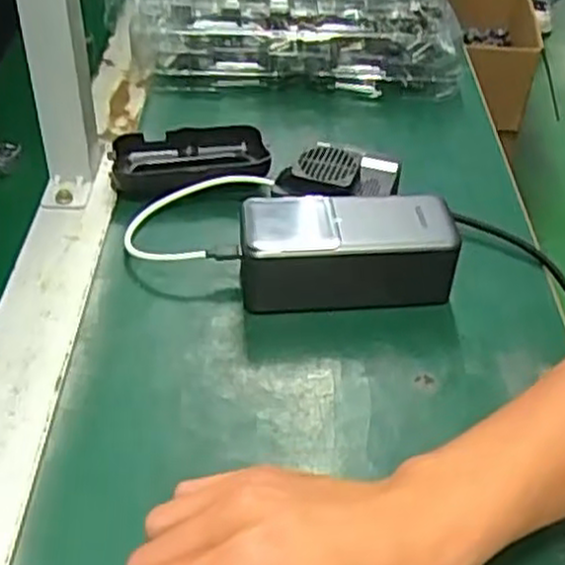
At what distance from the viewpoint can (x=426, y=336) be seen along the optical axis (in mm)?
456

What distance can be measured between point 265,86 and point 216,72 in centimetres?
4.2

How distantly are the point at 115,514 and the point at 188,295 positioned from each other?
5.96 inches

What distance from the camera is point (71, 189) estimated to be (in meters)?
0.54

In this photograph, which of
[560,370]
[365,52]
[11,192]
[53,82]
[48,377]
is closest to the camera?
[560,370]

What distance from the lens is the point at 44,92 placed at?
19.75 inches

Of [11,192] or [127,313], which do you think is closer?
[127,313]

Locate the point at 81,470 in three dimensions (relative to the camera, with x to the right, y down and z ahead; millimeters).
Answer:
(-98, 92, 386)

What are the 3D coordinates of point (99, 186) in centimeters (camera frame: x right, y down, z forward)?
(-12.7, -6.7, 53.8)

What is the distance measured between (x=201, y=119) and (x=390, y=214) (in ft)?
0.85

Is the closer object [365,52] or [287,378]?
[287,378]

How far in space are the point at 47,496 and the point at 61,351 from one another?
9.1cm

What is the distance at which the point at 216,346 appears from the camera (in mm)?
445

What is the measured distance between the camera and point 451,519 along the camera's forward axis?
307 millimetres

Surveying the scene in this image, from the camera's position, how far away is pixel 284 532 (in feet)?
0.93

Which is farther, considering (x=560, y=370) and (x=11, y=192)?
(x=11, y=192)

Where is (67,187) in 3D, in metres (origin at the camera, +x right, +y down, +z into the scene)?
(-0.148, -0.066, 0.537)

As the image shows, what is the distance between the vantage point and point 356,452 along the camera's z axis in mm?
400

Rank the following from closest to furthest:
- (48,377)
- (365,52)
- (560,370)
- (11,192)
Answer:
(560,370) → (48,377) → (11,192) → (365,52)

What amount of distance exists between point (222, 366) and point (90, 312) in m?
0.09

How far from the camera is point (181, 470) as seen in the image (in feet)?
1.29

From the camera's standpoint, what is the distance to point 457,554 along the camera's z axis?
30.6 cm

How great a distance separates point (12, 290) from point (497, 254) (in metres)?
0.31
